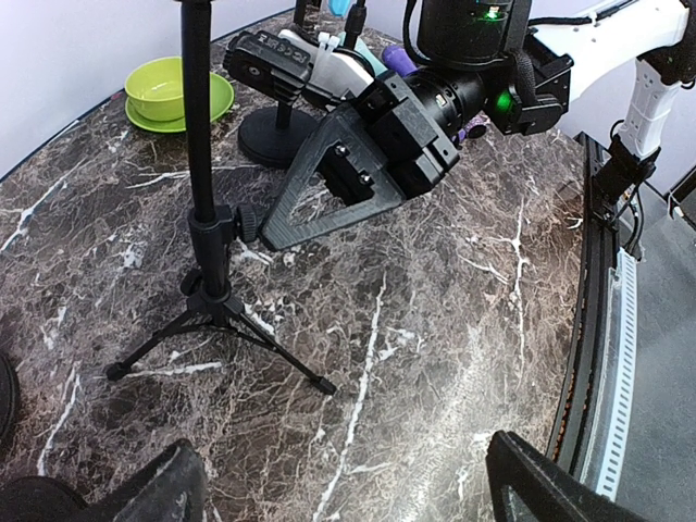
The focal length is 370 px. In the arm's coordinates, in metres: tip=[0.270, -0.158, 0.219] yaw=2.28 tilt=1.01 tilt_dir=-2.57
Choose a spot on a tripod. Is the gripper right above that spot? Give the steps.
Tripod: pixel (213, 307)
Where the gripper would land: (289, 472)
Offset right in the image ≈ -0.064 m
Offset up in the image ≈ 0.109 m
Image right, in the arm's axes = (cos(yaw), sin(yaw)) = (cos(2.28), sin(2.28)) = (-0.651, 0.759)
Image up, in the arm's axes = (-sin(yaw), cos(yaw)) = (-0.759, -0.651)
Move = offset right × image right + offset up × image up = -0.064 × (-0.651, 0.759) + 0.109 × (-0.759, -0.651) = (-0.041, -0.120) m
New position = tip + move = (0.270, -0.158) + (-0.041, -0.120) = (0.229, -0.278) m
Length of the move = √((-0.041)² + (-0.120)²) = 0.127 m
Lined up (within 0.02 m)? 0.127 ≥ 0.02, so no
